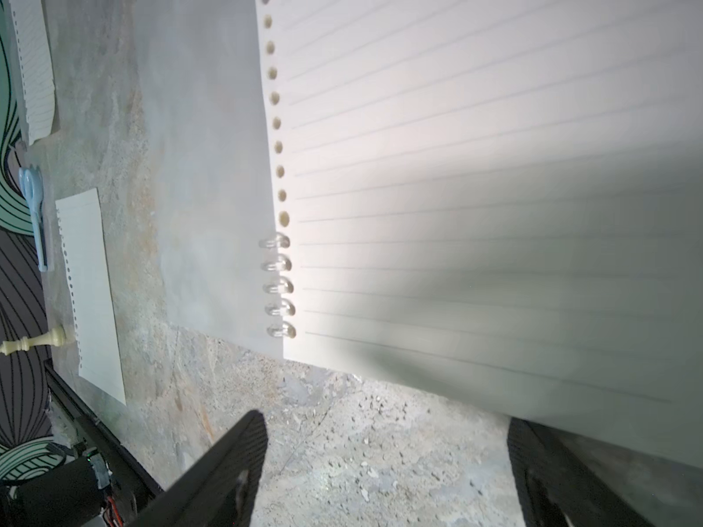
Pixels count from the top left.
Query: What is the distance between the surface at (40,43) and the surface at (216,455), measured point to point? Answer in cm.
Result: 49 cm
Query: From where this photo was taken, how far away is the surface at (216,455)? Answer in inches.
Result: 3 in
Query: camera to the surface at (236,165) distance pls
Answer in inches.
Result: 7 in
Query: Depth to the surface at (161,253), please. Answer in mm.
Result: 238 mm
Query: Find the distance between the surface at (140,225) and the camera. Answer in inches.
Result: 10 in
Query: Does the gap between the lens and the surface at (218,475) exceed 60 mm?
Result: yes
